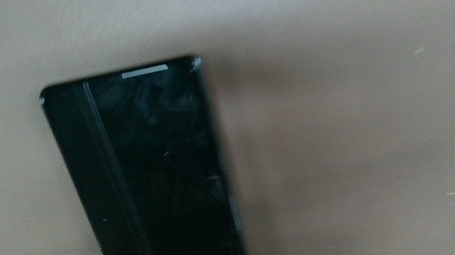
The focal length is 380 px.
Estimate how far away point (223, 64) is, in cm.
17.1
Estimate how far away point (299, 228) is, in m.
0.205
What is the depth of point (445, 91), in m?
0.184
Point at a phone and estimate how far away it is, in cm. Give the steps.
Position in the image: (135, 132)
Endpoints: (92, 226), (231, 193)
Apparent span = √((231 - 92)² + (226 - 193)²) = 143 px
Actual span ≈ 6.7 cm
Distance from the camera = focal length · actual span / apparent span = 380 · 6.7 / 143 = 17.8 cm
